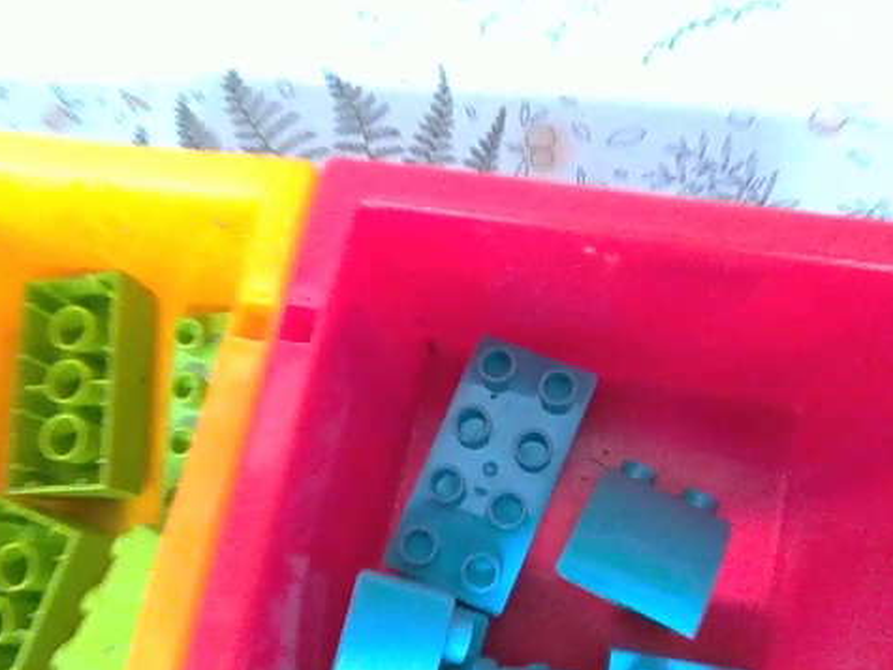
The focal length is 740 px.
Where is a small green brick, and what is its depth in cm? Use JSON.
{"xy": [85, 364], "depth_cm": 20.8}
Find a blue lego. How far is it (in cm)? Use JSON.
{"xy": [482, 494], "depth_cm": 17.8}
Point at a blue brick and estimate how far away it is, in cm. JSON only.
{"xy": [407, 637], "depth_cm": 13.9}
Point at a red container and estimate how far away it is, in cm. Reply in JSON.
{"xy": [799, 364], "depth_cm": 15.9}
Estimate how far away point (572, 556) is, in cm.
16.0
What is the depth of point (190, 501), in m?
0.133
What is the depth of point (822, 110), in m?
0.203
